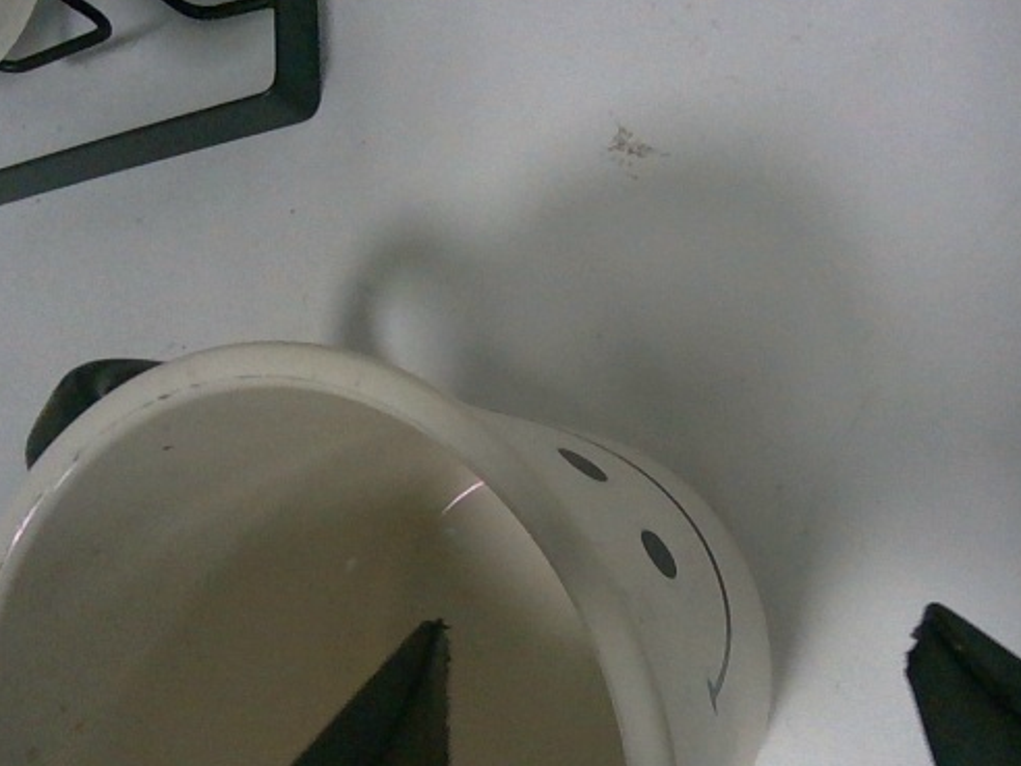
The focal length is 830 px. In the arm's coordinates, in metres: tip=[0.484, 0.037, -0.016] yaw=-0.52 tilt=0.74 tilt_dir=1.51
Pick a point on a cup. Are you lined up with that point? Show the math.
Cup: pixel (216, 553)
Spot straight below the gripper: (640, 629)
Offset right in the image ~ -0.070 m
Offset up in the image ~ 0.007 m
Image right, in the arm's axes = (cos(yaw), sin(yaw)) = (cos(-0.52), sin(-0.52)) = (0.868, -0.497)
Image up, in the arm's axes = (-sin(yaw), cos(yaw)) = (0.497, 0.868)
Move = offset right * image right + offset up * image up = -0.070 * (0.868, -0.497) + 0.007 * (0.497, 0.868) = (-0.057, 0.041) m
New position = tip + move = (0.484, 0.037) + (-0.057, 0.041) = (0.427, 0.078) m
Length of the move = sqrt((-0.057)**2 + 0.041**2) = 0.070 m
Lined up (within 0.02 m)? 0.070 >= 0.02, so no
